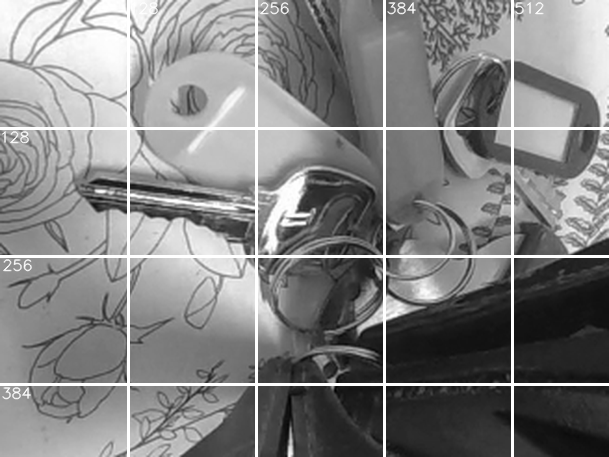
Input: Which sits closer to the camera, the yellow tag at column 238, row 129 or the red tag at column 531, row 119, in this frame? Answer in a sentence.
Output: The nearer one is the yellow tag.
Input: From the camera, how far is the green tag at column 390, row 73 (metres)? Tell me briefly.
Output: Around 0.137 m.
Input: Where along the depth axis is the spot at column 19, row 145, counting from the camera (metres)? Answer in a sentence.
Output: I'd say 0.110 m.
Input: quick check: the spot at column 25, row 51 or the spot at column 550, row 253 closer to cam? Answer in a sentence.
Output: The closer one is the spot at column 25, row 51.
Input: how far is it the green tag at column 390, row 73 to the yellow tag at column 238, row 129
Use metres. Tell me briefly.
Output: Just about 0.034 m.
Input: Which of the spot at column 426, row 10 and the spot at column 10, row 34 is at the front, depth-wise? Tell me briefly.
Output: Looks like the spot at column 10, row 34.
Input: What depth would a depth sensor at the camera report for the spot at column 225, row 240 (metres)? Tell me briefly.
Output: 0.135 m from the camera.
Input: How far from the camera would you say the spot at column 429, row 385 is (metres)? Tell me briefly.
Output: Roughly 0.121 m from the viewpoint.
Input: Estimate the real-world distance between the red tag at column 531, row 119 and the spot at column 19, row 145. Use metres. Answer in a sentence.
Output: The distance is about 0.113 m.
